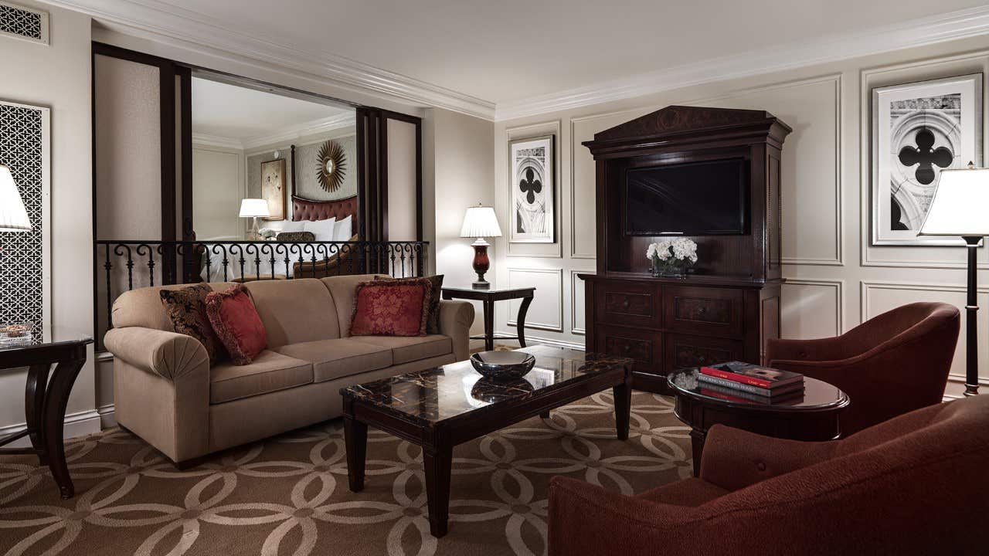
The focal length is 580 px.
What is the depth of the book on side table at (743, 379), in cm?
196.9
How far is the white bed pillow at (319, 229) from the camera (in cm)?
450.0
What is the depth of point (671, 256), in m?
4.03
